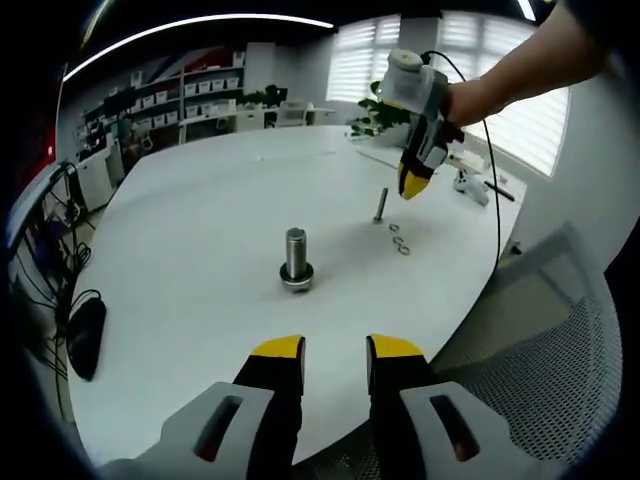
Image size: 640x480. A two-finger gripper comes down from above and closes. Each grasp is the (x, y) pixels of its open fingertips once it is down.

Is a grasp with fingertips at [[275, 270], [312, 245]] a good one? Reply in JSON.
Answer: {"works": true}

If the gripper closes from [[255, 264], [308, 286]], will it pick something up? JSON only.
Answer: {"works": false, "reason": "misses"}

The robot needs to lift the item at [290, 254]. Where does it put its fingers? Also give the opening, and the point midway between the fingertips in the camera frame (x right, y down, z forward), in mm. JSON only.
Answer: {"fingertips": [[272, 259], [321, 262]], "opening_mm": 48, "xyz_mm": [-34, 17, 205]}

